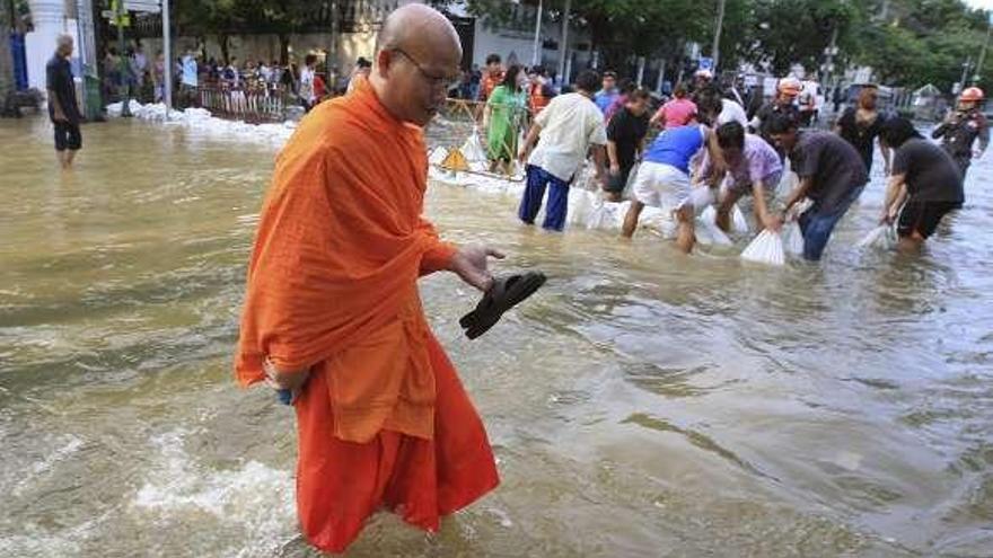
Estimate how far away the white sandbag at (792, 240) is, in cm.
814.8
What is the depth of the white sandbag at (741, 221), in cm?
925.0
